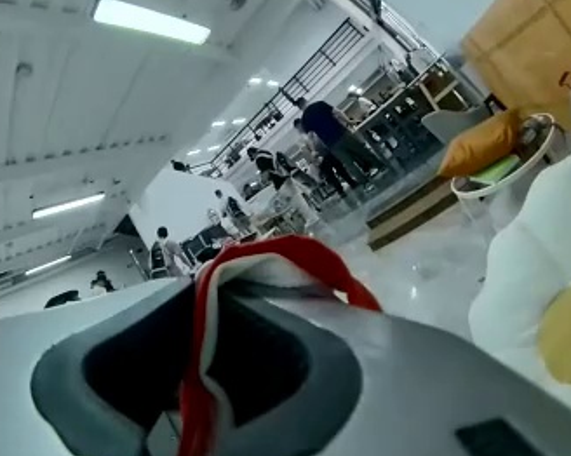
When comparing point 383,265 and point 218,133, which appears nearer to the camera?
point 383,265

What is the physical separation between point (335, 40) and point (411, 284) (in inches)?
250.98

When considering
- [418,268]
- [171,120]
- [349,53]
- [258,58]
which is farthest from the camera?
[349,53]

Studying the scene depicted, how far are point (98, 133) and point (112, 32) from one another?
5.307 ft

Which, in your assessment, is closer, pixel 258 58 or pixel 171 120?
pixel 258 58

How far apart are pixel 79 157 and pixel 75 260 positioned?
3.299m

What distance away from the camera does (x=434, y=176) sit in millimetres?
2621

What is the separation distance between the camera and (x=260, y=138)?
18.506ft

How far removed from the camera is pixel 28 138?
5.848 ft

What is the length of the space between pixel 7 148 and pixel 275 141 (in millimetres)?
4999

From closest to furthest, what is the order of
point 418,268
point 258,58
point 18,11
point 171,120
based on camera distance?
1. point 18,11
2. point 418,268
3. point 258,58
4. point 171,120

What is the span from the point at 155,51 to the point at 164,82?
61.9 centimetres

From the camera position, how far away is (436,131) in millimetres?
1799

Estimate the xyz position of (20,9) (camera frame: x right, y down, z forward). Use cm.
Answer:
(-166.2, -134.6, 71.0)

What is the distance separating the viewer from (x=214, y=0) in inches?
78.16

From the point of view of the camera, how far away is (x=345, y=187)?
5.004m

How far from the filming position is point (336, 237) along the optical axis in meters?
3.663

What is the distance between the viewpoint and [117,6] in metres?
1.056

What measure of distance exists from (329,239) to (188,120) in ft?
9.162

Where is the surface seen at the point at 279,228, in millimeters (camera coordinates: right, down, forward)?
(-102, 18, 4683)

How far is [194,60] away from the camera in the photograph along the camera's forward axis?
266.6 cm

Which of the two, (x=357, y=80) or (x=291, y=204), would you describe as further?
(x=357, y=80)

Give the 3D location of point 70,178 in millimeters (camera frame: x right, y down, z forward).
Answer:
(-3142, -570, 3002)
